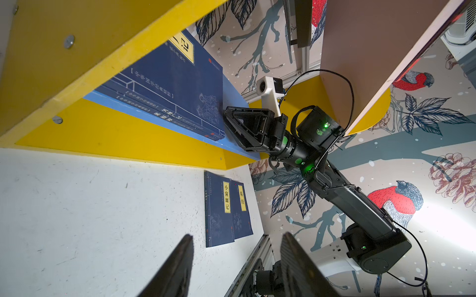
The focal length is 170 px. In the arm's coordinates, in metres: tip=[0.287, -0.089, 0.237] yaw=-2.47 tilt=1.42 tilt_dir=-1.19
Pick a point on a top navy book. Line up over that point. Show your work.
Top navy book: at (171, 85)
Where the gripper would land: (33, 279)
Error right in the picture ~ -0.045 m (measured in the arm's xy plane; from this camera angle, the point appears right of the landing spot)
Error up in the picture ~ 0.146 m
Picture right, in the arm's axes = (cos(yaw), sin(yaw)) = (cos(-2.47), sin(-2.47)) = (-0.783, -0.622)
Picture up, in the arm's axes = (-sin(yaw), cos(yaw)) = (0.622, -0.783)
Move = error right * picture right + error up * picture up = -0.045 * (-0.783, -0.622) + 0.146 * (0.622, -0.783) = (0.126, -0.086) m
Target = tip + move = (0.287, -0.089) + (0.126, -0.086) = (0.413, -0.175) m
Distance to move = sqrt(0.126**2 + (-0.086)**2) = 0.153 m
Lined up to begin with (within 0.02 m)? 0.153 >= 0.02, so no
